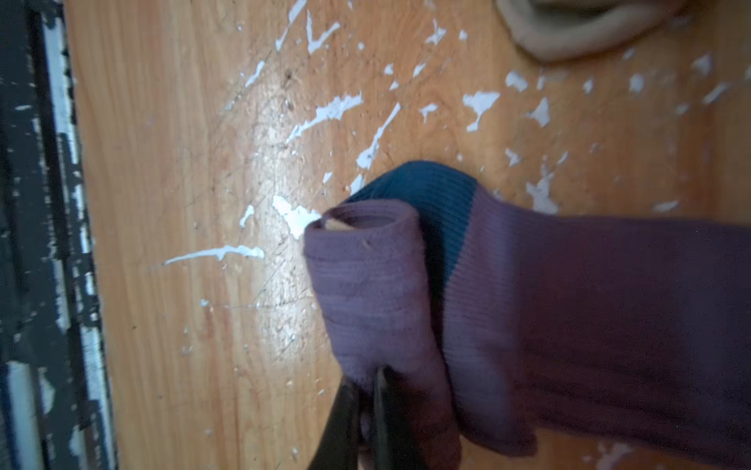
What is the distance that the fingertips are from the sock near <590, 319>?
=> 88 mm
